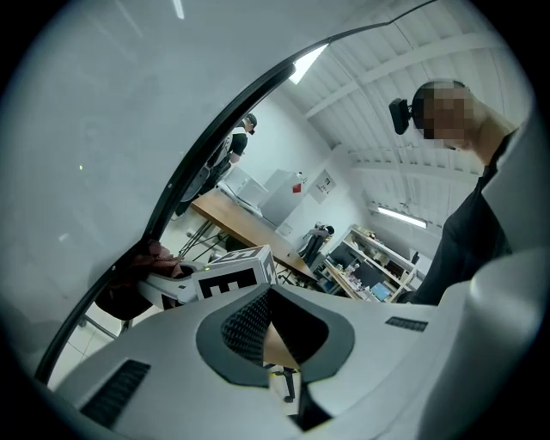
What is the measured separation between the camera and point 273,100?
1.923 meters

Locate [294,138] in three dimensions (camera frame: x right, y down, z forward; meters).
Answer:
(0.413, -1.519, 2.250)

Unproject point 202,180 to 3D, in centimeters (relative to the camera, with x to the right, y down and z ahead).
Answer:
(-72.3, -37.9, 121.1)

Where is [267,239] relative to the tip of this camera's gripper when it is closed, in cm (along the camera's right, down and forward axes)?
(-4.5, 10.3, 81.2)

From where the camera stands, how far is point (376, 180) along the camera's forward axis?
2418 mm

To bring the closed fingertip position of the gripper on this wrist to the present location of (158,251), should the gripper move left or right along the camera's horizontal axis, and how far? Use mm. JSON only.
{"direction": "left", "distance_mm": 198}

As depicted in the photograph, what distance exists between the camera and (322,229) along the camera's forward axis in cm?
180.1

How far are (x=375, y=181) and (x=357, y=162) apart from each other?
0.628 metres

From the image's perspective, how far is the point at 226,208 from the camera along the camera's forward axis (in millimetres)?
831

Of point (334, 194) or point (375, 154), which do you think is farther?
point (334, 194)

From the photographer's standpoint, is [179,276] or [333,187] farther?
[333,187]

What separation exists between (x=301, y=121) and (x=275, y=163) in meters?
1.020

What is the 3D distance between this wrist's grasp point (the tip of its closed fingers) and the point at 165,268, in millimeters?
178

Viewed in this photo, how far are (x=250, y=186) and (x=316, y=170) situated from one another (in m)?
1.773

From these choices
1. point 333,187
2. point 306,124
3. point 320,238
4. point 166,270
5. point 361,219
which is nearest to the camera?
point 166,270

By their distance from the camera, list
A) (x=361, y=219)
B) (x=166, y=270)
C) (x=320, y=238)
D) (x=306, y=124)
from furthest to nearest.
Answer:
(x=361, y=219) → (x=306, y=124) → (x=320, y=238) → (x=166, y=270)

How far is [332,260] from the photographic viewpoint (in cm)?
301.5

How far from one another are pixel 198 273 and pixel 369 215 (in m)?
4.526

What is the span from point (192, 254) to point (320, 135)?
3.021m

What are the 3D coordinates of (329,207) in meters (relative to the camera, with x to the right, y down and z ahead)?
(1.282, -0.231, 2.787)

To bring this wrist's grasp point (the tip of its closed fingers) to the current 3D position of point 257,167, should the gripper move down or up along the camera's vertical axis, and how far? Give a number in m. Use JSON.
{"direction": "up", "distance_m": 0.975}

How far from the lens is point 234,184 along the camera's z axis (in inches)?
52.58

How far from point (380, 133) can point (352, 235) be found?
2.652 metres

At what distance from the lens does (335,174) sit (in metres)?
2.542

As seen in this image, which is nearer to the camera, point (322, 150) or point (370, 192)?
point (322, 150)

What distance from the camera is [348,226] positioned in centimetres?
324.9

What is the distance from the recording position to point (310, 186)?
8.089ft
